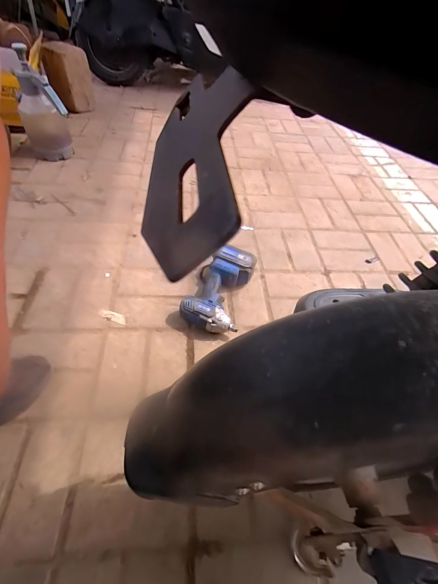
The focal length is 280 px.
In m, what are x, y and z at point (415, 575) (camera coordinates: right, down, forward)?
(0.142, 0.205, 0.206)

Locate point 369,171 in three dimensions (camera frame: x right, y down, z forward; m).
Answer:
(0.665, -0.530, 1.253)

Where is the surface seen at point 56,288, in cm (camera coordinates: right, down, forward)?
(-41.6, -0.8, 72.5)

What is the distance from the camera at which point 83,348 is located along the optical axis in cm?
64.8

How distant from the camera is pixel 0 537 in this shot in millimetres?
428

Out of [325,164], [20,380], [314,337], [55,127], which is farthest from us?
[325,164]

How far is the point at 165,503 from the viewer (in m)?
0.469

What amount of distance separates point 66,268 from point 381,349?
2.582 feet

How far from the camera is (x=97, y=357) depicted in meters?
0.642

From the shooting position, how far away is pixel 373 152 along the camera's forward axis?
139.2 centimetres

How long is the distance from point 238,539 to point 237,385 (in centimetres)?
40.2

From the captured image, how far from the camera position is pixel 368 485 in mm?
300

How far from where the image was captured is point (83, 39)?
1524 mm

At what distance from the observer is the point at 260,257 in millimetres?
853

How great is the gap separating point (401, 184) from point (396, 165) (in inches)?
4.52

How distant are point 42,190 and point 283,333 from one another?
3.473ft

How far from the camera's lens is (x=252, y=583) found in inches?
16.53

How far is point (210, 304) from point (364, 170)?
1.049 metres

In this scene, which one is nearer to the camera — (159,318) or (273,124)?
(159,318)

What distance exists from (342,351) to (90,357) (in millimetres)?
601

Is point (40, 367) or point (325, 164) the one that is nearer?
point (40, 367)

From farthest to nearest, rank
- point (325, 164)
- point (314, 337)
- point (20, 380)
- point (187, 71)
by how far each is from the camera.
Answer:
point (187, 71), point (325, 164), point (20, 380), point (314, 337)

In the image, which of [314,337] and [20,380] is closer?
[314,337]
